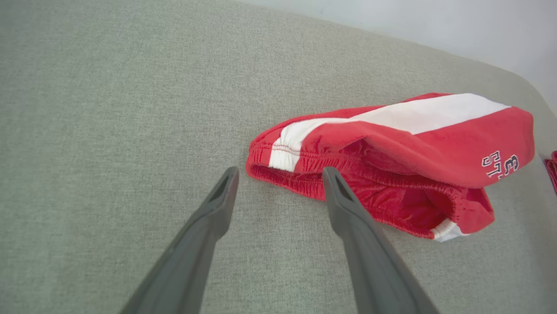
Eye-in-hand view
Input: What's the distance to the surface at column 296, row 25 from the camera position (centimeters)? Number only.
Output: 27.6
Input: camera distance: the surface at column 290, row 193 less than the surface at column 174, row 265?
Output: no
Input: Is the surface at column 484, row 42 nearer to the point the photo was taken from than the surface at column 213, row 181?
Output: no
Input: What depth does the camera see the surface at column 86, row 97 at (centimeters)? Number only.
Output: 16.6
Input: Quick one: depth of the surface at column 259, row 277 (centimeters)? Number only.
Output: 14.7
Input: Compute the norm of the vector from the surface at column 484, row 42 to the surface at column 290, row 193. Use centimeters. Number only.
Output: 69.6
